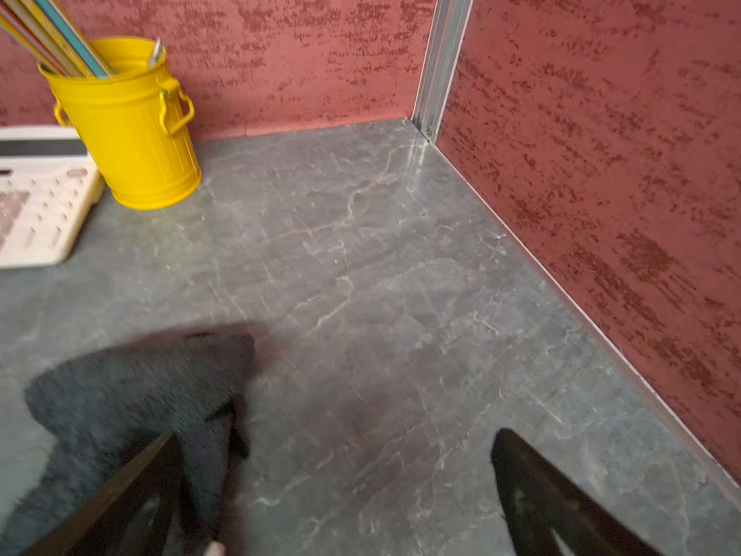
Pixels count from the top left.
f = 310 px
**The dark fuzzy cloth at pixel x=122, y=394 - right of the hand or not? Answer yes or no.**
no

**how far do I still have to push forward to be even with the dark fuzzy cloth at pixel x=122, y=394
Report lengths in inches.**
about 1.8 in

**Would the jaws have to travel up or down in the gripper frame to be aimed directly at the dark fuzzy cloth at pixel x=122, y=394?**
down

